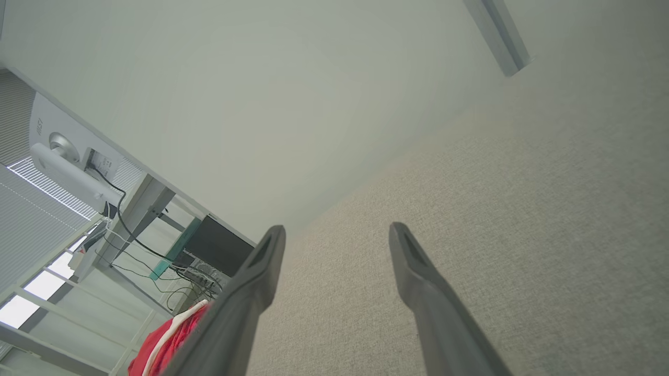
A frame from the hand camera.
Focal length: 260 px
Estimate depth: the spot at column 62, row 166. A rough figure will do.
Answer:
About 38 in.
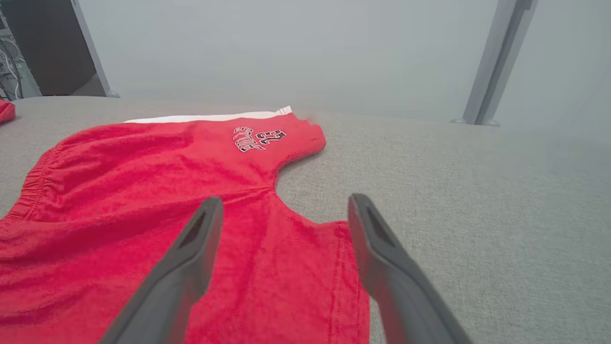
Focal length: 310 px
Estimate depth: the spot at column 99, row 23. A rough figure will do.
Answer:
About 30 in.
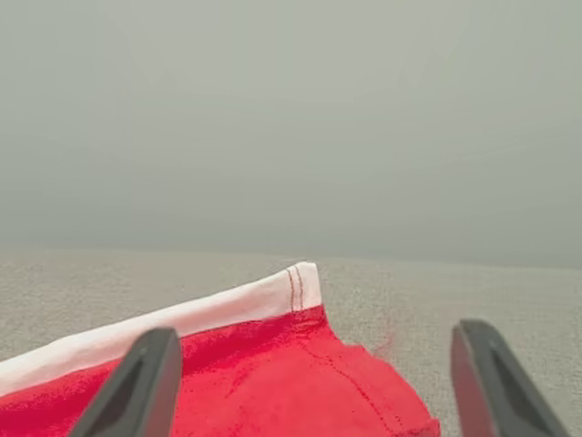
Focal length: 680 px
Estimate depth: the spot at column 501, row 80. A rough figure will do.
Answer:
About 24 in.
